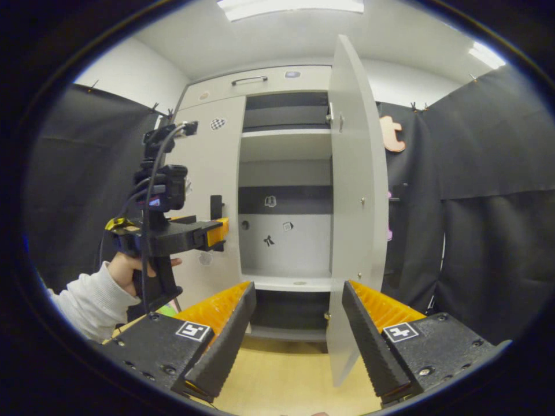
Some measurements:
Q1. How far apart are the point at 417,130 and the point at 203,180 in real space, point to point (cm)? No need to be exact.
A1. 123cm

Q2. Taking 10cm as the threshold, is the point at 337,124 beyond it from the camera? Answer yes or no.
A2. Yes

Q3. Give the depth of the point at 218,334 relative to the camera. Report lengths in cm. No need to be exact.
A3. 7cm

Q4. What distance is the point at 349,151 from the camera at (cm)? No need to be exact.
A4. 25cm

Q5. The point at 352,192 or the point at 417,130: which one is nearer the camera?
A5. The point at 352,192

